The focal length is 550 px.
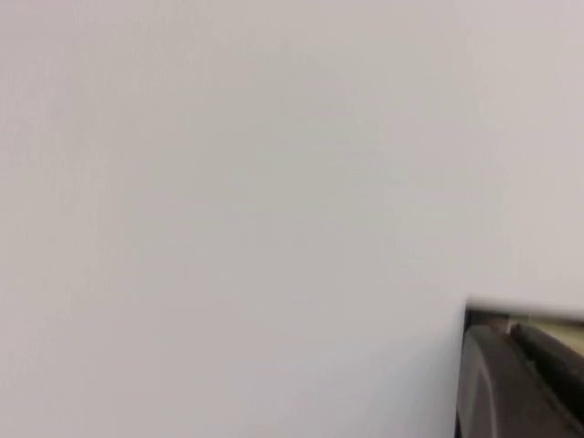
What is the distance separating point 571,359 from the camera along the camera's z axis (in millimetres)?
96

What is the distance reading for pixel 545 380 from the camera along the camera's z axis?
9.2cm

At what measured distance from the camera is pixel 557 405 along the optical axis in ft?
0.271

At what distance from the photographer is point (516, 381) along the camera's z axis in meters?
0.089

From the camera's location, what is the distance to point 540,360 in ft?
0.317
